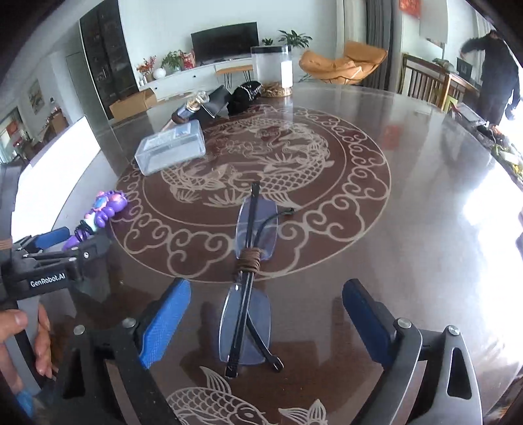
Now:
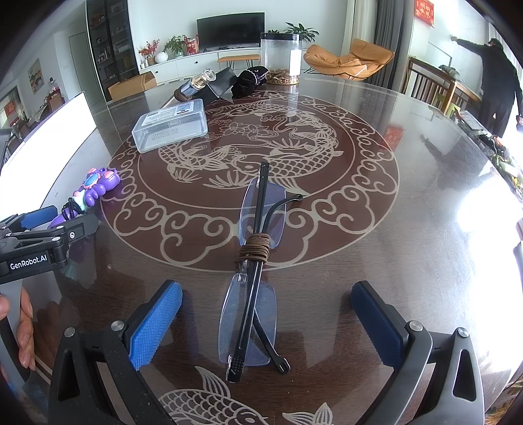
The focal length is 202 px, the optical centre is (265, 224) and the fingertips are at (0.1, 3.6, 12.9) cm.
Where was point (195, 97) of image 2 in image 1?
[192, 118]
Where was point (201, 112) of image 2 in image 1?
[197, 134]
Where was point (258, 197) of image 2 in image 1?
[249, 214]
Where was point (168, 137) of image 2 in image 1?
[169, 160]
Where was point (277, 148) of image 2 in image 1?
[271, 164]
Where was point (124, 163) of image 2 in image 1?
[130, 185]
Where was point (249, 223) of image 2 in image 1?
[245, 237]
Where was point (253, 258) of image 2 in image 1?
[246, 270]
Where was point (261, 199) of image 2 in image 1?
[252, 215]
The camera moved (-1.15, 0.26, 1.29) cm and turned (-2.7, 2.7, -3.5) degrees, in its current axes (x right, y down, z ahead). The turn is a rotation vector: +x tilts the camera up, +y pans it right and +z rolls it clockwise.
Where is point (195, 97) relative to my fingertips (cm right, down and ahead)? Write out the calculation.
In image 1: (192, 118)
Lens distortion: too large to triangulate
Depth by eye ≈ 21.4 cm
Right of the camera ≈ -9.0 cm
Down from the camera ≈ -16.6 cm
Offset = (right, down, depth) − fingertips = (-9.0, -16.6, 21.4) − (0.1, 3.6, 12.9) = (-9.1, -20.2, 8.5) cm
Between the fingers? no
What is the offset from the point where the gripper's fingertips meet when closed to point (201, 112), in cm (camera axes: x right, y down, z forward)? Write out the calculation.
In image 1: (197, 134)
Lens distortion: too large to triangulate
Depth by eye ≈ 18.8 cm
Right of the camera ≈ -7.0 cm
Down from the camera ≈ -12.2 cm
Offset = (right, down, depth) − fingertips = (-7.0, -12.2, 18.8) − (0.1, 3.6, 12.9) = (-7.1, -15.8, 5.9) cm
Between the fingers? no
